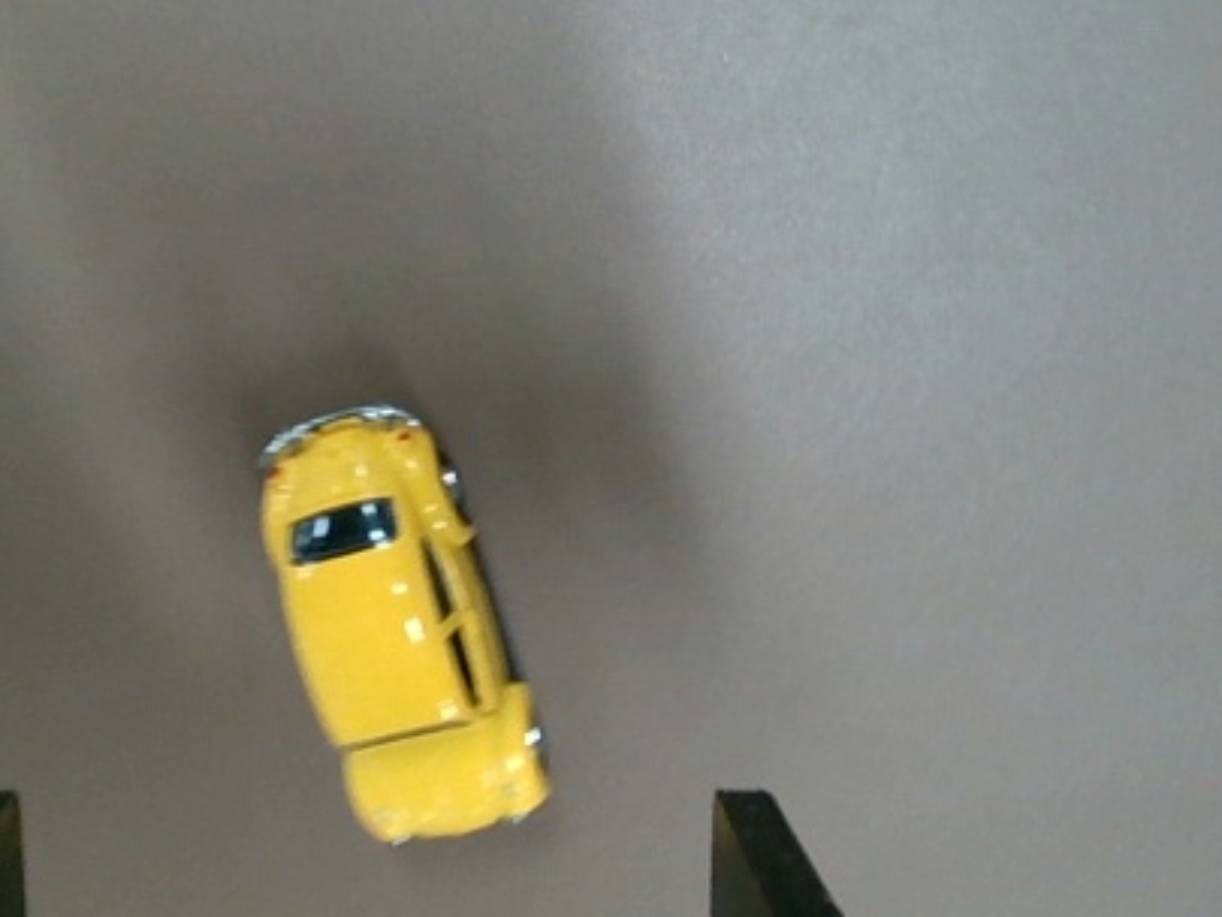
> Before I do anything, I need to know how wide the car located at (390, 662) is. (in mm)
Approximately 47 millimetres.
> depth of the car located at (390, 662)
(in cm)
Maybe 26.2 centimetres.
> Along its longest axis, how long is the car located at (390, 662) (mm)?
It's about 104 millimetres long.
